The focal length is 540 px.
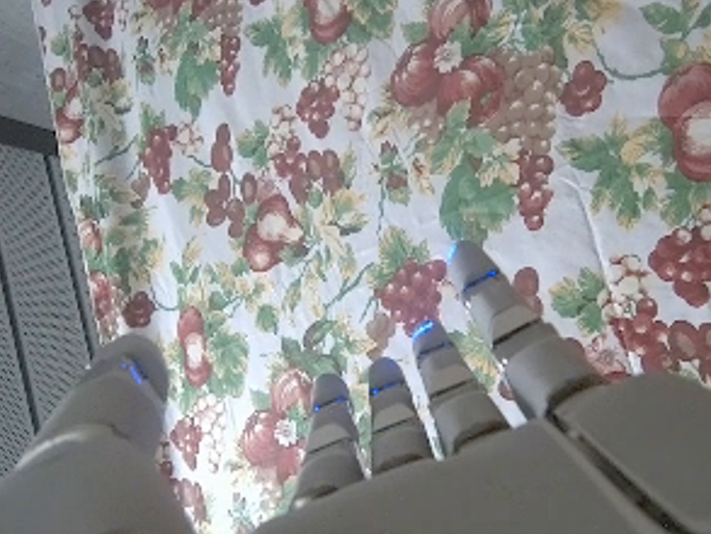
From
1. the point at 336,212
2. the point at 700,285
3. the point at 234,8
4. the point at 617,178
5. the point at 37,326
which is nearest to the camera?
the point at 700,285

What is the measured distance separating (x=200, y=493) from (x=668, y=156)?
2.047ft

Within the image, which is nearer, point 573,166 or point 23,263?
point 573,166

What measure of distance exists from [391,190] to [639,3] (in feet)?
0.911

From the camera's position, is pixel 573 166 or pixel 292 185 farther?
pixel 292 185

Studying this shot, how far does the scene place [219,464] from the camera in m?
0.665

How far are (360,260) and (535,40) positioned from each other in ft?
0.877

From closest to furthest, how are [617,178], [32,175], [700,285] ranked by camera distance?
[700,285] < [617,178] < [32,175]

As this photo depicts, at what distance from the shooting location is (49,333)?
1436 millimetres

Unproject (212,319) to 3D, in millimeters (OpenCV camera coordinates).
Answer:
(-180, 64, 695)

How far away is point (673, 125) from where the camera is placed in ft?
1.586

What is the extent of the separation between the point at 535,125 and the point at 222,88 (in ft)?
1.316

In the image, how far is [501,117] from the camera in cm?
55.3

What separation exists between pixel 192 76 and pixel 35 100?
1081mm

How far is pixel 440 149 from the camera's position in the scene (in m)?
0.580

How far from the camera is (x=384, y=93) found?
2.026 feet

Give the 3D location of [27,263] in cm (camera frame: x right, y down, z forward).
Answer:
(-85.2, -0.1, 147.1)

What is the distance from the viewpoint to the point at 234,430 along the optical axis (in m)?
0.660

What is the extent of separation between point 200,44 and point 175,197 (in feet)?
0.610

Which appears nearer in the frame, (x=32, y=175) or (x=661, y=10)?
(x=661, y=10)

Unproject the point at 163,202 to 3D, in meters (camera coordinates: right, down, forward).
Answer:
(-0.255, -0.075, 0.756)

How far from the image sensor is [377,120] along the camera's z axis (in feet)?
2.027

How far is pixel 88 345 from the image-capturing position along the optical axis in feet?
4.956
